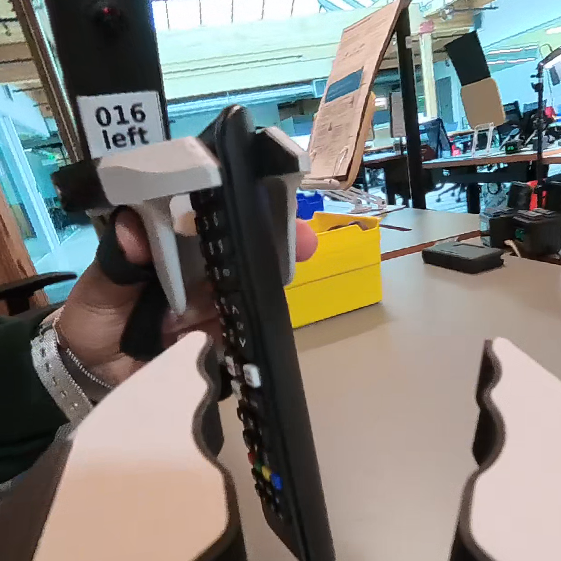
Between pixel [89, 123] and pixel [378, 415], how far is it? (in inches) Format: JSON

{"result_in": 10.0}

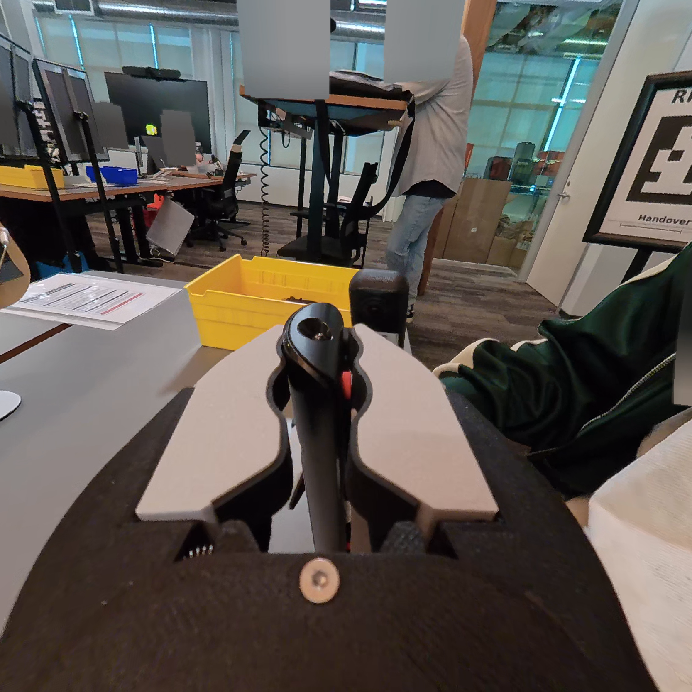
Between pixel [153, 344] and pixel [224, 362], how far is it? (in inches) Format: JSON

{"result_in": 19.5}

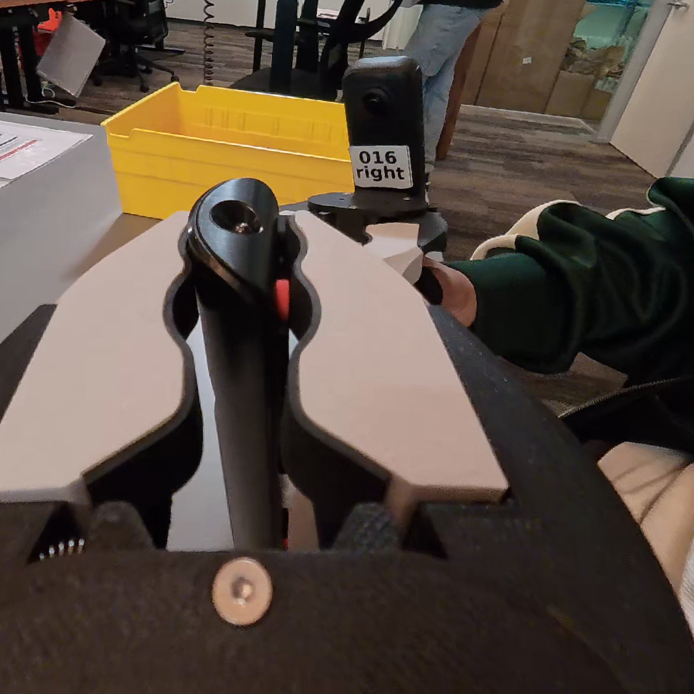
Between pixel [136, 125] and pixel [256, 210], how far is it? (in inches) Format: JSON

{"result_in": 19.1}

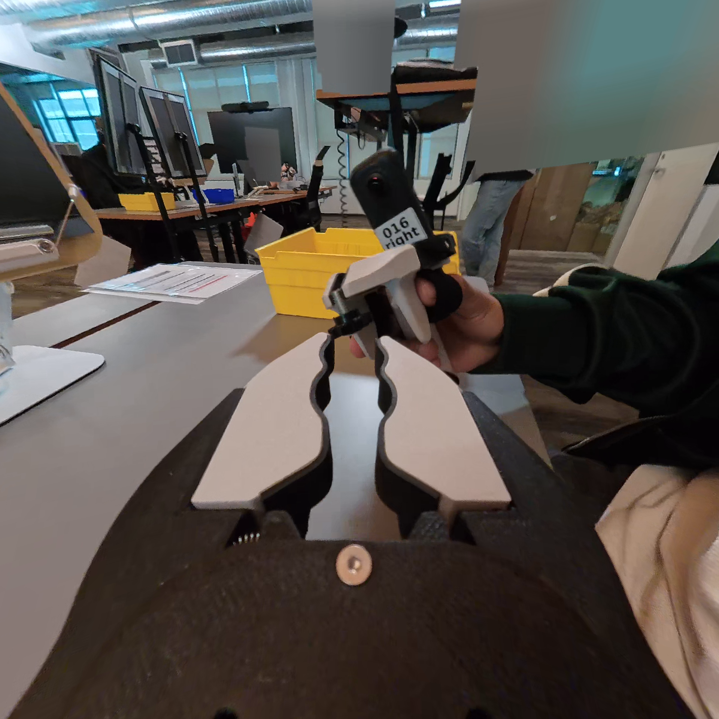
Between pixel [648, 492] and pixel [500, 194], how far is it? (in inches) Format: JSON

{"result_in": 76.7}

